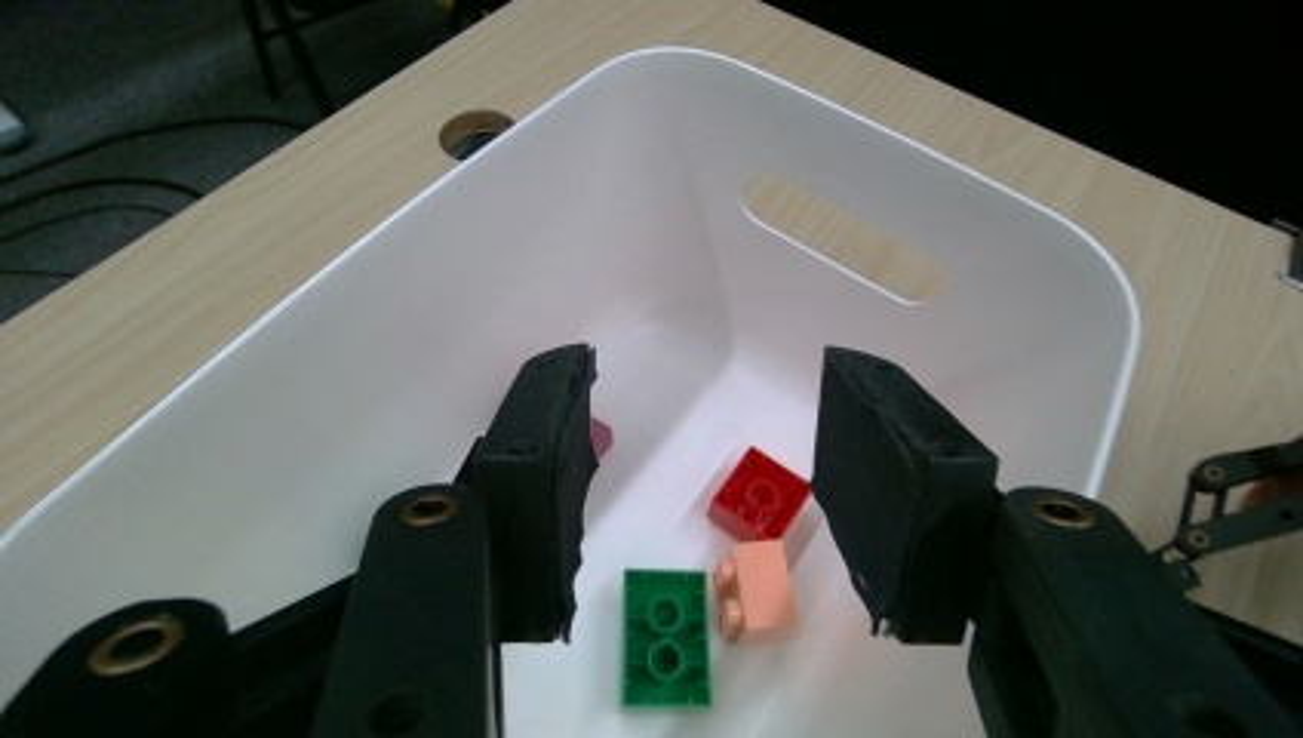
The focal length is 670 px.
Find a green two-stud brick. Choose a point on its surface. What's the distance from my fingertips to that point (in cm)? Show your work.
Where the fingertips would meet: pixel (707, 413), depth ~ 11.4 cm
Green two-stud brick: pixel (668, 638), depth ~ 24.5 cm
Ahead = object depth - fingertip depth = 24.5 - 11.4 = 13.1 cm
Right of the fingertips ~ -0.3 cm
Down from the fingertips ~ 9.1 cm
Straight-line distance = sqrt(ahead**2 + right**2 + down**2) = sqrt(13.1**2 + (-0.3)**2 + 9.1**2) = 16.0 cm
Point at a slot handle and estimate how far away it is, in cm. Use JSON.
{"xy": [837, 235], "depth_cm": 39.2}
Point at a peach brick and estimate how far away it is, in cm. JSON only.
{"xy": [760, 588], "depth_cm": 24.7}
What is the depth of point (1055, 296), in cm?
20.6
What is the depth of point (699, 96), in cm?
23.9
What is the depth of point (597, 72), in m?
0.22
